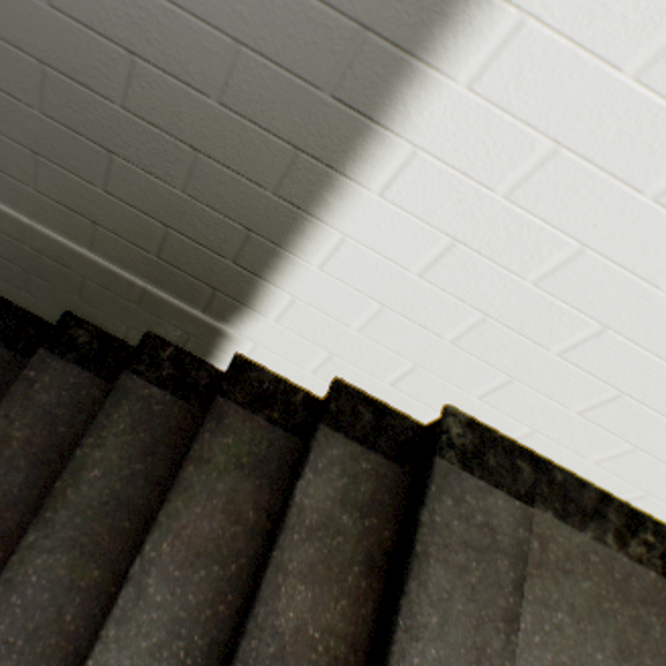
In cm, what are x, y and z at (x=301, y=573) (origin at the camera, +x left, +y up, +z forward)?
(9, -62, 180)

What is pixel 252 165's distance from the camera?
4.73 feet

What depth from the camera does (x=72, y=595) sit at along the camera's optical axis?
1.85 metres

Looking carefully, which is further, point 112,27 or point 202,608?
point 202,608

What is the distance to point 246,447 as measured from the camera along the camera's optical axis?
205 centimetres

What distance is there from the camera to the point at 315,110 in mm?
1262

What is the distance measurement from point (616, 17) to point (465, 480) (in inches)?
51.1

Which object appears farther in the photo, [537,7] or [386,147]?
[386,147]

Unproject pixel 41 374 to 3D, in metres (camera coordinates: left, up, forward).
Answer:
(1.01, -0.13, 2.20)

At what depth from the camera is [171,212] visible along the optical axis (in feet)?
5.49

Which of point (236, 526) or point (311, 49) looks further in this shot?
point (236, 526)

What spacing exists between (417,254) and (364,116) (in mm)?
390

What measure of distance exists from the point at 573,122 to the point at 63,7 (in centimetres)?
102

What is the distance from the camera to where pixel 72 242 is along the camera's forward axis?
6.39ft

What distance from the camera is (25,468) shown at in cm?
208

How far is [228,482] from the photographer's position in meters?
1.98

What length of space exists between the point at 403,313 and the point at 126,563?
1087 millimetres

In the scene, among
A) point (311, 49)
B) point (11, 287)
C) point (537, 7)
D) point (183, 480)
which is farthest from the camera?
point (11, 287)

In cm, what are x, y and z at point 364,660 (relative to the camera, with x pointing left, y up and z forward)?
(-7, -82, 178)

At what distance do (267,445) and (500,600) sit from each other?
768 millimetres

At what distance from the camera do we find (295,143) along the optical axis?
4.42 feet

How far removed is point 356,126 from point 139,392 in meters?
1.27

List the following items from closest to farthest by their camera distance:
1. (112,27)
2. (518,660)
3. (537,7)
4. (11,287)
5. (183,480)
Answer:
(537,7)
(112,27)
(518,660)
(183,480)
(11,287)
